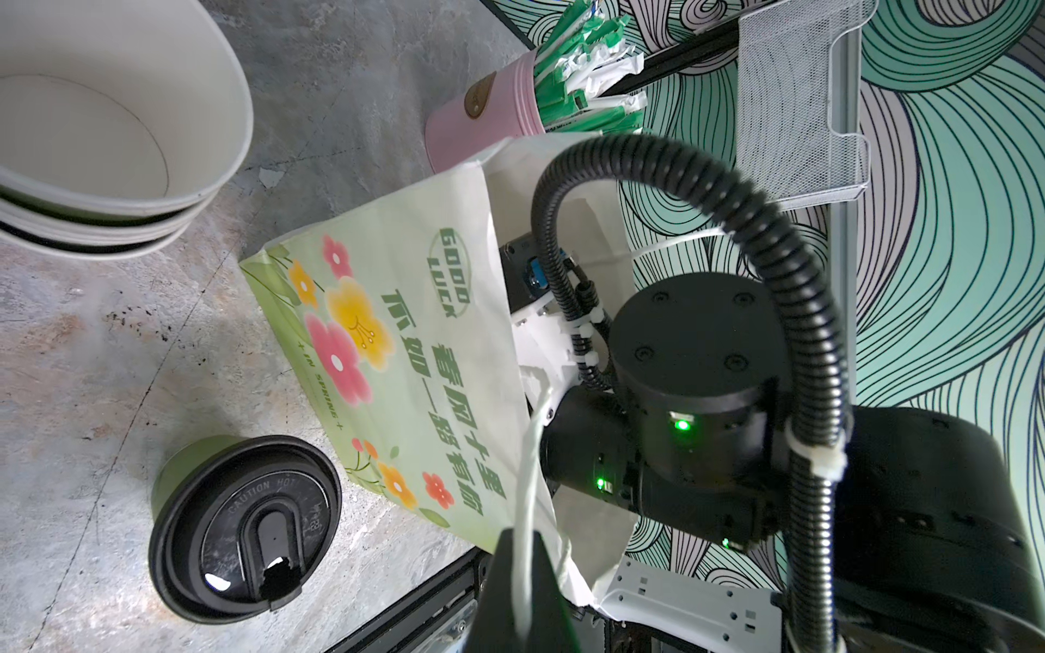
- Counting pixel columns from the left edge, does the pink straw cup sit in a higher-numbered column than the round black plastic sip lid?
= yes
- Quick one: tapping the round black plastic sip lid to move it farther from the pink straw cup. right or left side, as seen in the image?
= right
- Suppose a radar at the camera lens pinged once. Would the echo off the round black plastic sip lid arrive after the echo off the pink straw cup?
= no
